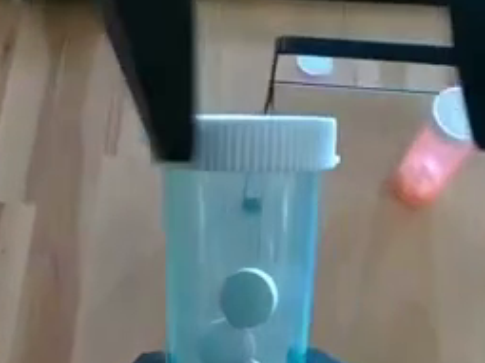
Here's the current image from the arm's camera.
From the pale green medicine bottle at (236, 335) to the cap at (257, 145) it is 1.1 in.
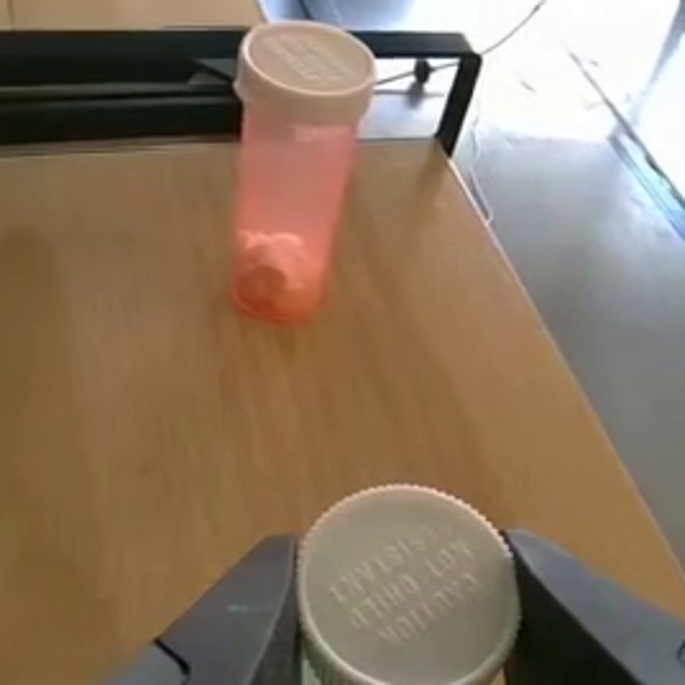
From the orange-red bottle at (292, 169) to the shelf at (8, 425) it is 3.1 in.
